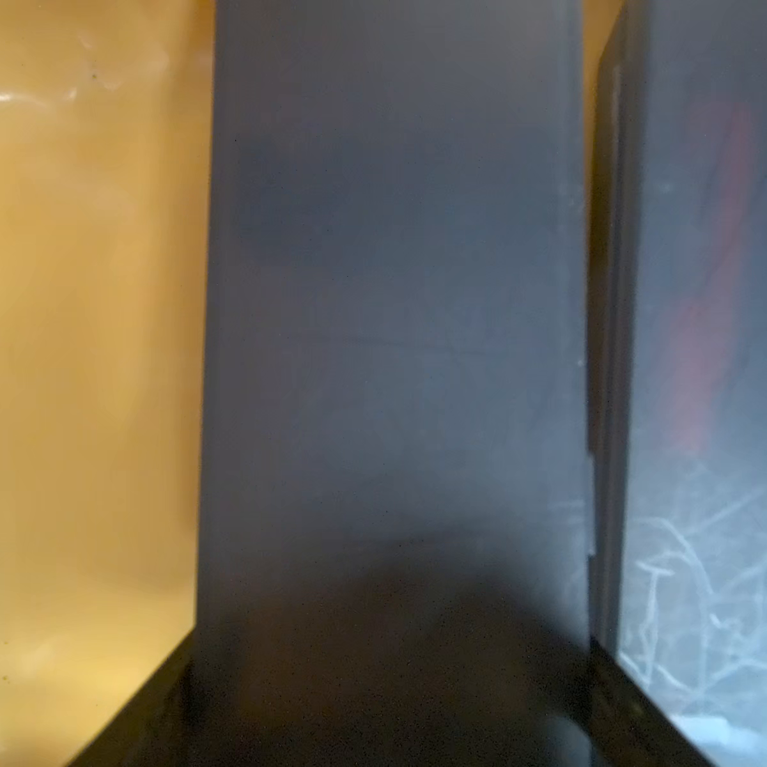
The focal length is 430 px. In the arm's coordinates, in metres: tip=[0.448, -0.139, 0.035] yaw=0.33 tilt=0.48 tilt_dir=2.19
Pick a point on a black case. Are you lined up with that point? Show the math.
Black case: pixel (387, 332)
Where the gripper would land: (383, 611)
Error right in the picture ≈ 0.003 m
Error up in the picture ≈ 0.061 m
Picture right, in the arm's axes = (cos(yaw), sin(yaw)) = (cos(0.33), sin(0.33)) = (0.946, 0.324)
Picture up, in the arm's axes = (-sin(yaw), cos(yaw)) = (-0.324, 0.946)
Move = error right × picture right + error up × picture up = 0.003 × (0.946, 0.324) + 0.061 × (-0.324, 0.946) = (-0.017, 0.059) m
Target = tip + move = (0.448, -0.139) + (-0.017, 0.059) = (0.431, -0.080) m
Distance to move = √((-0.017)² + 0.059²) = 0.061 m
Lined up (within 0.02 m)? 0.061 ≥ 0.02, so no
